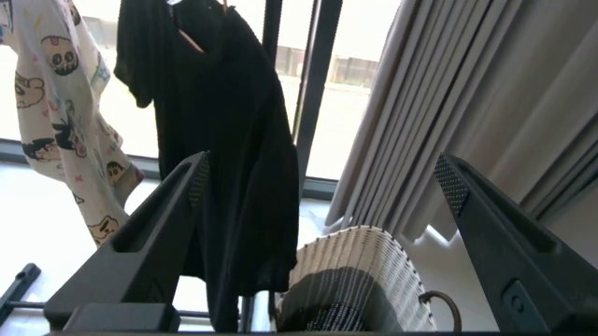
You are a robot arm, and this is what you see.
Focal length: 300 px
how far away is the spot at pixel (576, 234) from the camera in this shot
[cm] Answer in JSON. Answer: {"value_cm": 114.3}
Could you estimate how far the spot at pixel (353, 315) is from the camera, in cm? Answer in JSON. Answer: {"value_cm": 99.6}
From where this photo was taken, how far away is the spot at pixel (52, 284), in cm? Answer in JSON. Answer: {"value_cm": 103.5}
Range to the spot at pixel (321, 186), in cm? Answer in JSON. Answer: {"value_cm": 170.3}
